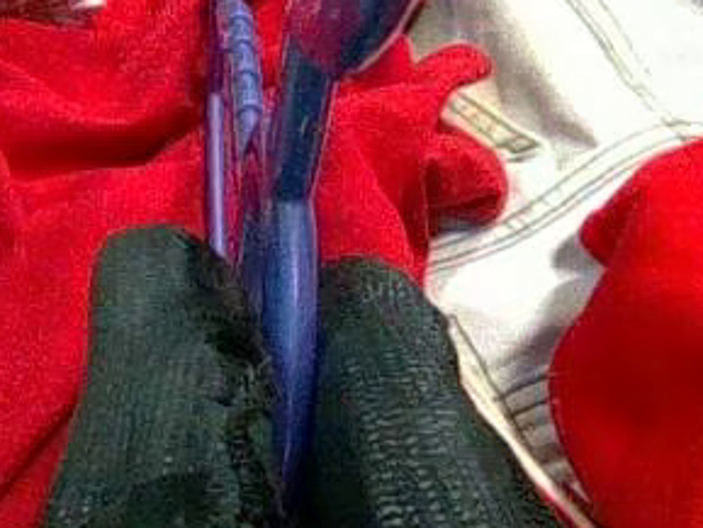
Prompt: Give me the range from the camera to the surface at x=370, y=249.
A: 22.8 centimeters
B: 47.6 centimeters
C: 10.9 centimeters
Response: A

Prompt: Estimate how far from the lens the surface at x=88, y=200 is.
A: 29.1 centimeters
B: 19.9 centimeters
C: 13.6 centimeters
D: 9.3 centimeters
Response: B

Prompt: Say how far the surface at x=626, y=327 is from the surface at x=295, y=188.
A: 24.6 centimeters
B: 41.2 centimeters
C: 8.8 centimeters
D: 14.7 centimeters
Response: D

